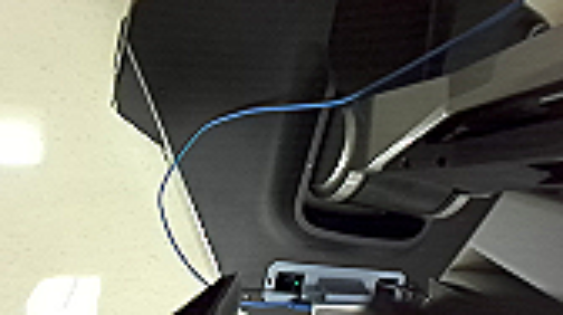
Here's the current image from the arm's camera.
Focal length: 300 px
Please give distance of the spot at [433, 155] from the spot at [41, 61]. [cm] 68.3cm
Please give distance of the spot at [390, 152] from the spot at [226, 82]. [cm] 19.5cm
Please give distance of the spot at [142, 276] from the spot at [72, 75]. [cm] 45.3cm
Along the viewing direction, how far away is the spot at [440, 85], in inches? 9.0in
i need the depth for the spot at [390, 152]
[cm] 27.6cm
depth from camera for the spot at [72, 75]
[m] 0.586m
